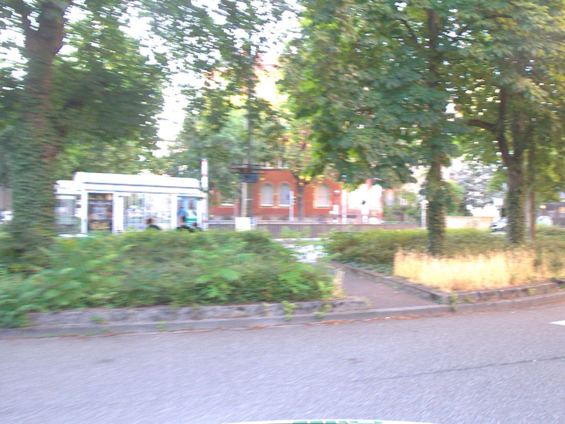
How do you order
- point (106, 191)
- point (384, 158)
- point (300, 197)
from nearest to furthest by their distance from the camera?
1. point (384, 158)
2. point (106, 191)
3. point (300, 197)

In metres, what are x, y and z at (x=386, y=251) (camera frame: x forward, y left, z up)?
(14.29, -2.64, -0.95)

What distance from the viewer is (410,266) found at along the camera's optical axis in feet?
38.7

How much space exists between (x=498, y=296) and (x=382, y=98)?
4.33 m

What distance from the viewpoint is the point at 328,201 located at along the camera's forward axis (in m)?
61.8

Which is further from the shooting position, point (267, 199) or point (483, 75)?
point (267, 199)

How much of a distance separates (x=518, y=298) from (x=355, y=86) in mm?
4946

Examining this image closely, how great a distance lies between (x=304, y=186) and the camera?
59083 millimetres

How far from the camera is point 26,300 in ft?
24.3

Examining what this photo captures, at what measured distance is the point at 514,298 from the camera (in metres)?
10.3

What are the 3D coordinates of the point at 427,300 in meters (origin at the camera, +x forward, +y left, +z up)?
(9.82, -2.52, -1.47)

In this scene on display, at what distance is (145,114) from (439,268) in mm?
7024

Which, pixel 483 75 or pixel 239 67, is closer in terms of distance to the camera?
pixel 239 67

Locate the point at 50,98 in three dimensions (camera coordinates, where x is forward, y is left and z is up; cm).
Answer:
(980, 391, 182)

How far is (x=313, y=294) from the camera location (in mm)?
8813

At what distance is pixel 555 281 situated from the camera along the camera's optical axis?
1157 cm

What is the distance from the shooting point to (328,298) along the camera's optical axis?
883 cm

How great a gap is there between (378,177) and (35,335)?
6.42 meters

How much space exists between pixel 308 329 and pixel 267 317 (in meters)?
0.68

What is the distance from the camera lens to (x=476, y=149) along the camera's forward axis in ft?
69.4

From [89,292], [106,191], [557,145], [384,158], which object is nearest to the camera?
[89,292]

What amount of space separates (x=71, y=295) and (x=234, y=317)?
7.28ft

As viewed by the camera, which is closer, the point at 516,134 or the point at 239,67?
the point at 239,67
